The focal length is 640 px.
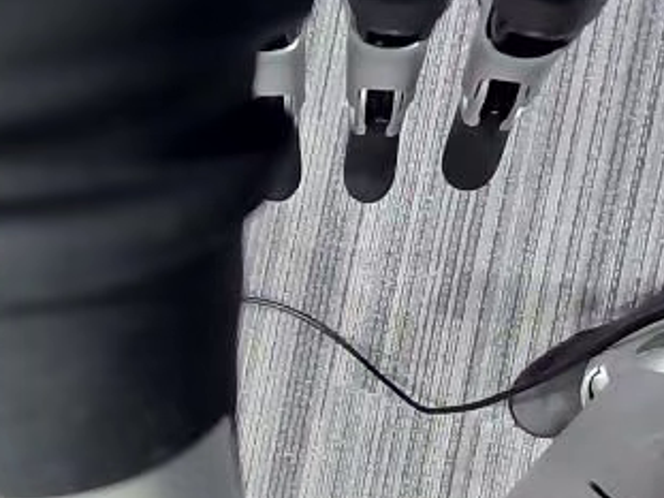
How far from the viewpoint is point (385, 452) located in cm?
57.7

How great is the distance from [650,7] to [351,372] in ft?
1.32

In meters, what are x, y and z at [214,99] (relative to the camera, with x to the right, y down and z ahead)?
(-0.011, -0.014, 0.058)

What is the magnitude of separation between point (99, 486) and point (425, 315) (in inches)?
21.10

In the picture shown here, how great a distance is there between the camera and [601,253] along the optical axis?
1.865ft

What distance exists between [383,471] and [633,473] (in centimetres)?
40.9

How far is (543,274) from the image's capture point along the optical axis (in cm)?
57.5

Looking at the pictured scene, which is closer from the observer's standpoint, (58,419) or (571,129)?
(58,419)

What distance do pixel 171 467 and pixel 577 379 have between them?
54.1 centimetres

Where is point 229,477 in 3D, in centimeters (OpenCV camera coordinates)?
(-1.2, 2.8, 7.6)

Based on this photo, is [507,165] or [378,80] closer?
[378,80]

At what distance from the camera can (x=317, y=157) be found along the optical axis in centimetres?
63.2

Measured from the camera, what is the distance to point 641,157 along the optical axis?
1.881ft

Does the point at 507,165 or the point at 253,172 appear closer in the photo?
the point at 253,172

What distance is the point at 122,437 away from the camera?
2.58 inches

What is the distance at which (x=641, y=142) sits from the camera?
0.57m

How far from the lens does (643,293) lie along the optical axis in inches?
22.03

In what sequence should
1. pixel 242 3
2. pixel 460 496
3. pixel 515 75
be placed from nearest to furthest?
pixel 242 3 → pixel 515 75 → pixel 460 496

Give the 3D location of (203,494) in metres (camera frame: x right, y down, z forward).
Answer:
(-0.015, 0.028, 0.072)

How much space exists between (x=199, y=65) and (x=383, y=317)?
55.2 centimetres

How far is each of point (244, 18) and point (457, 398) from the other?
552 millimetres

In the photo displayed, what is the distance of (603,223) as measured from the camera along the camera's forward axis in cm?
57.1

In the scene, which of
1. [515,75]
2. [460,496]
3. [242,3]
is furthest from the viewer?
[460,496]
